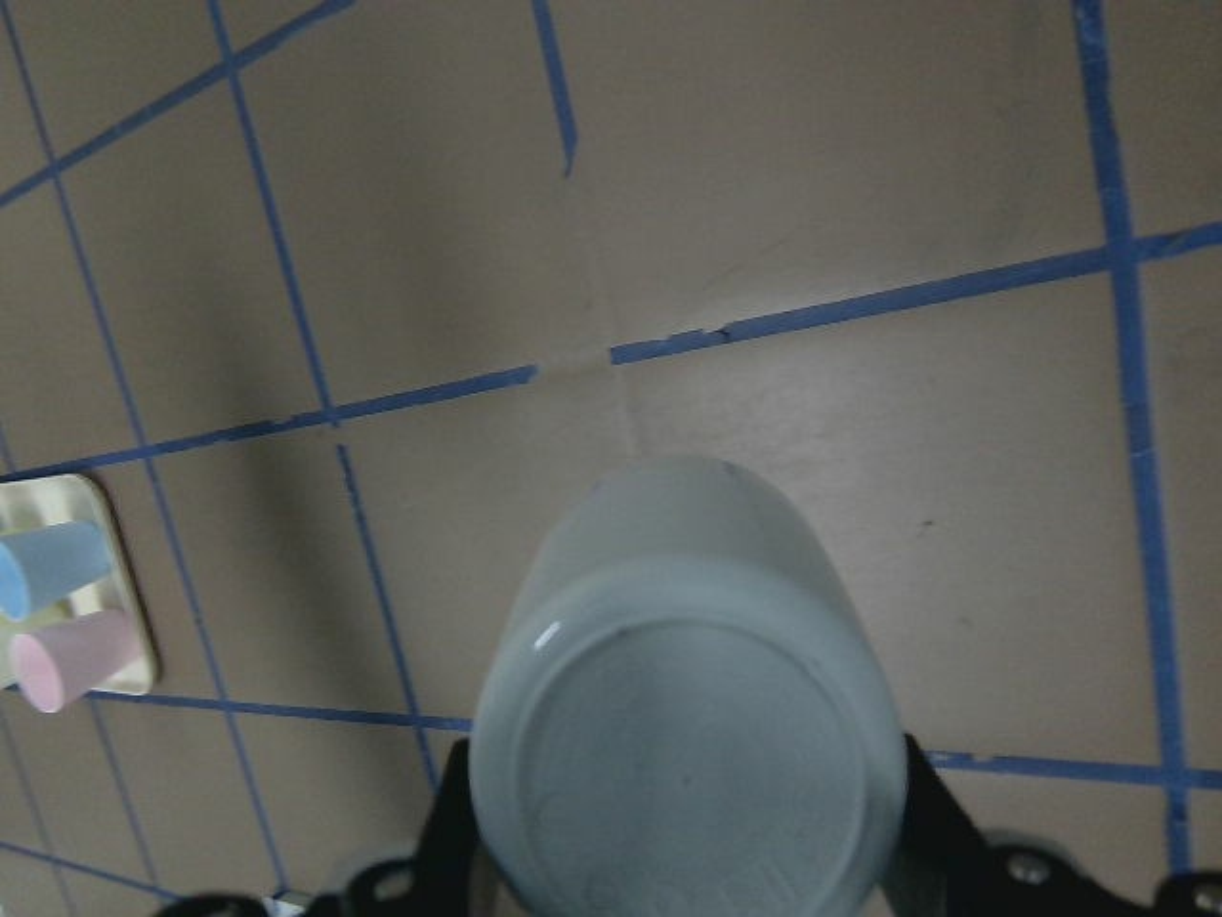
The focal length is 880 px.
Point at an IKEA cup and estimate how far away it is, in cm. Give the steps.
Location: (690, 736)
Endpoints: (484, 686), (886, 686)
Apparent span = 886 - 484 = 402 px
Real span ≈ 5.8 cm
Depth = focal length * real span / apparent span = 880 * 5.8 / 402 = 12.7 cm
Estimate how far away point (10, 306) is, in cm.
80.0
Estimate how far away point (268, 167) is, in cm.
58.7
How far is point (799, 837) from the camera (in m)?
0.126
